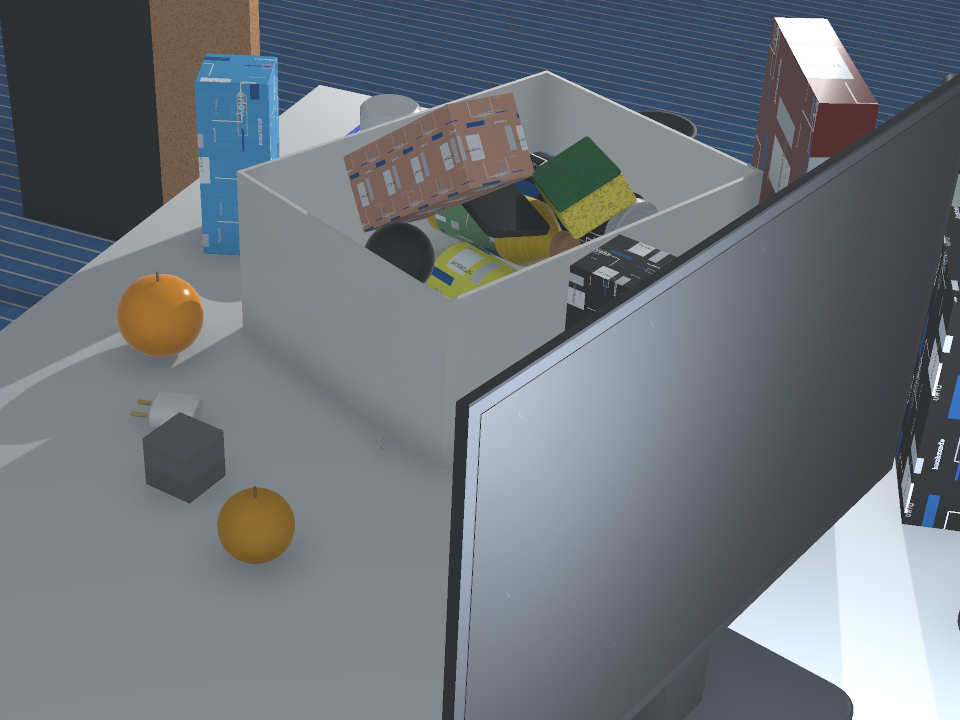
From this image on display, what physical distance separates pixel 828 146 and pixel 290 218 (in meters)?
0.482

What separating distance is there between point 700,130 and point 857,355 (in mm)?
2955

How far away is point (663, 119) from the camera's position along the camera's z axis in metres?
1.827

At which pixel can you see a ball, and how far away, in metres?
(404, 249), 1.492 metres

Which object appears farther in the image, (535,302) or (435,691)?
(535,302)

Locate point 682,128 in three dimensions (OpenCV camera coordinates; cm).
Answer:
(22.4, -25.7, 181.7)

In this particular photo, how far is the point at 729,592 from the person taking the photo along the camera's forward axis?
1.124m

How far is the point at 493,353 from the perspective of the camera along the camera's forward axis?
4.622 feet

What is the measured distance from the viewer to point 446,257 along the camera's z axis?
1.602 m

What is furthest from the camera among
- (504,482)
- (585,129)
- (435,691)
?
(585,129)

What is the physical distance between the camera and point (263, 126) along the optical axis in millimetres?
1650

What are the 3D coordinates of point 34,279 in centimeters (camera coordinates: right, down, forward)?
(-89.6, -16.2, 329.8)

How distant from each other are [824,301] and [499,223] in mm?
522

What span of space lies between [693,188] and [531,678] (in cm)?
82.2

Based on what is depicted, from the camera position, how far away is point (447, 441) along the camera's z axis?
4.655ft

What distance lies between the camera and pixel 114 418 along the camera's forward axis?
147.5cm

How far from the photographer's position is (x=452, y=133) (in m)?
1.387

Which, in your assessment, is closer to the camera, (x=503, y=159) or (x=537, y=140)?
(x=503, y=159)
